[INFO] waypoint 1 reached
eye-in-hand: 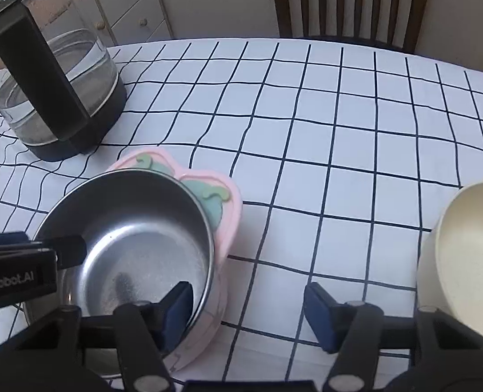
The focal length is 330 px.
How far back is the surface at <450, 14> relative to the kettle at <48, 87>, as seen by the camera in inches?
21.0 inches
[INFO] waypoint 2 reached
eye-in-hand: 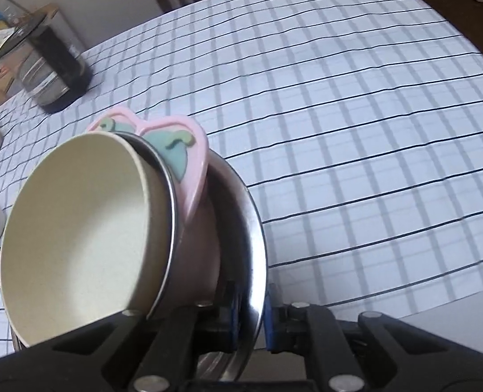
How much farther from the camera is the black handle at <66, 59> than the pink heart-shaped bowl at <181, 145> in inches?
13.1 inches
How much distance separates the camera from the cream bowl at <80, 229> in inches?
6.5 inches
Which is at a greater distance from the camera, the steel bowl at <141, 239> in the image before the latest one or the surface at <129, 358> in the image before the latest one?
the steel bowl at <141, 239> in the image before the latest one
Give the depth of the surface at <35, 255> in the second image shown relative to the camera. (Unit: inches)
6.0 inches
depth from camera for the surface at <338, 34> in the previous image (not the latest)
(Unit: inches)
35.6 inches
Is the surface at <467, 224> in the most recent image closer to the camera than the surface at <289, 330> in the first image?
no
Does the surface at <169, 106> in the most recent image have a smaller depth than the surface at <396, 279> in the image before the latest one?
no
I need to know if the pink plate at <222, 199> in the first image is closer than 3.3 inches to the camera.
no
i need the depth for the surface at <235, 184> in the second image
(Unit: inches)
5.6 inches
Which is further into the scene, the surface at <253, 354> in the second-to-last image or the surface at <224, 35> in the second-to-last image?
the surface at <224, 35> in the second-to-last image
